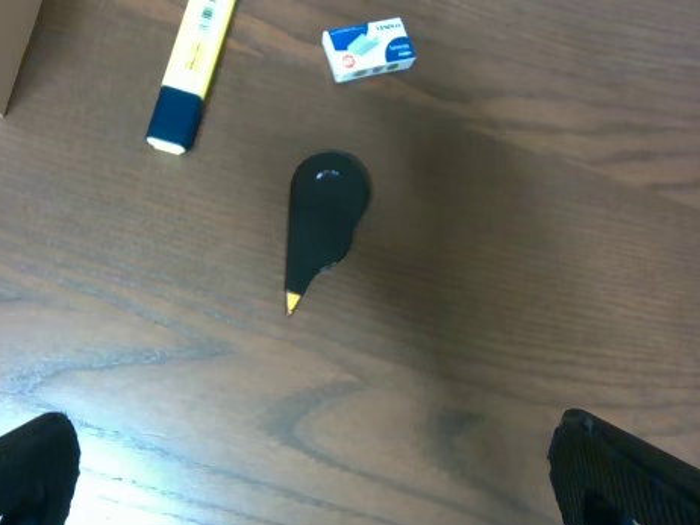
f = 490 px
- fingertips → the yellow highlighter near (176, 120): 23.1 centimetres
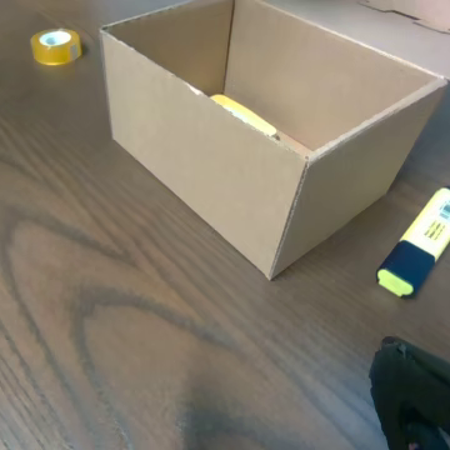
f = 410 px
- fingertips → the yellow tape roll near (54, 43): 44.8 centimetres
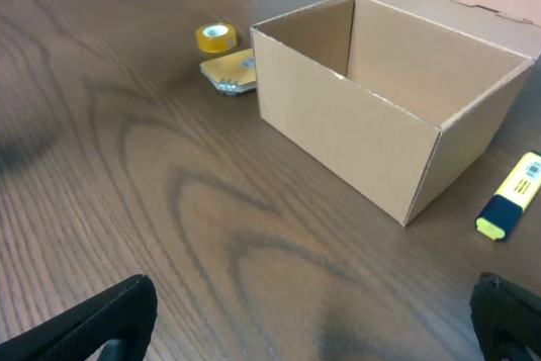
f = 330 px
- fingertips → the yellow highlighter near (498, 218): 21.6 centimetres
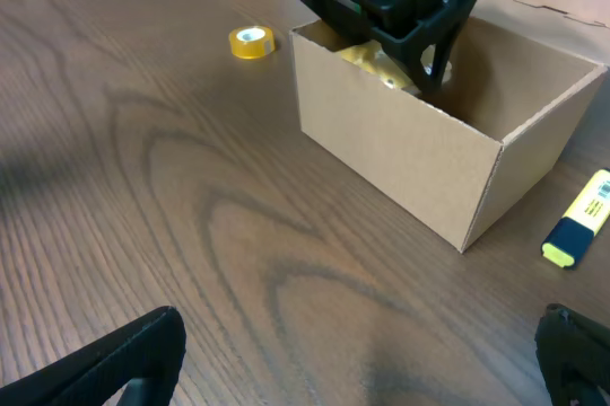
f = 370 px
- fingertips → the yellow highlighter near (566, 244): 21.6 centimetres
